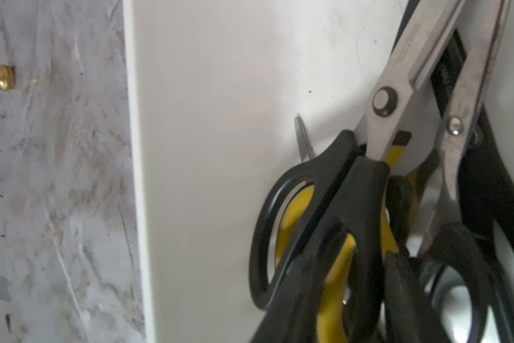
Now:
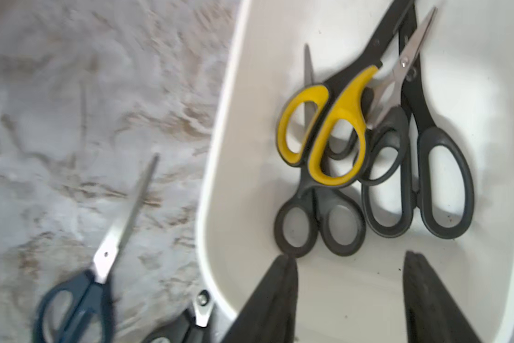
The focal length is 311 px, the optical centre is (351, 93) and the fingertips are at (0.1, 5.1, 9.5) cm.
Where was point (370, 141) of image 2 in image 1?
[419, 278]
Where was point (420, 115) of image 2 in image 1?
[511, 220]
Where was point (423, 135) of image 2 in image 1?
out of view
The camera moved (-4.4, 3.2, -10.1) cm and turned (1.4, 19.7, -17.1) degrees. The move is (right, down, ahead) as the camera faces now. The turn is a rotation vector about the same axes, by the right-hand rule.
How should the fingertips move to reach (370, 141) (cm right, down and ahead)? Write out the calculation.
Same point in image 1: (419, 278)
Lens distortion: small
Corrected for the turn = (419, 278) rotated by (-1.4, -19.7, 17.1) degrees = (252, 287)
Parallax in y = 287 - 141 = 146 px
Pixels from centre = 287 - 93 = 194 px
Depth = (focal length * move down - pixels from centre * move ahead) / parallax = (311 * 3.2 - 194 * (-10.1)) / 146 = (995.2 - (-1959.4)) / 146 = 2954.6 / 146 = 20.2 cm
Right of the camera ≈ 1.3 cm
Down from the camera ≈ 2.9 cm
From the fingertips = (right, down, depth) - fingertips = (1.3, 2.9, 20.2) - (0.1, 5.1, 9.5) = (1.2, -2.2, 10.7) cm
Between the fingers? no
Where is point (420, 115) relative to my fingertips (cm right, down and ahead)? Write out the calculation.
Same point in image 1: (511, 220)
Lens distortion: small
Corrected for the turn = (511, 220) rotated by (-1.4, -19.7, 17.1) degrees = (354, 241)
Parallax in y = 241 - 115 = 126 px
Pixels from centre = 241 - 93 = 148 px
Depth = (focal length * move down - pixels from centre * move ahead) / parallax = (311 * 3.2 - 148 * (-10.1)) / 126 = (995.2 - (-1494.8)) / 126 = 2490 / 126 = 19.8 cm
Right of the camera = (x - centre x) * depth / focal length = (420 - 351) * 19.8 / 311 = 4.4 cm
Down from the camera = (y - centre y) * depth / focal length = (115 - 93) * 19.8 / 311 = 1.4 cm
From the fingertips = (right, down, depth) - fingertips = (4.4, 1.4, 19.8) - (0.1, 5.1, 9.5) = (4.3, -3.7, 10.3) cm
Between the fingers? no
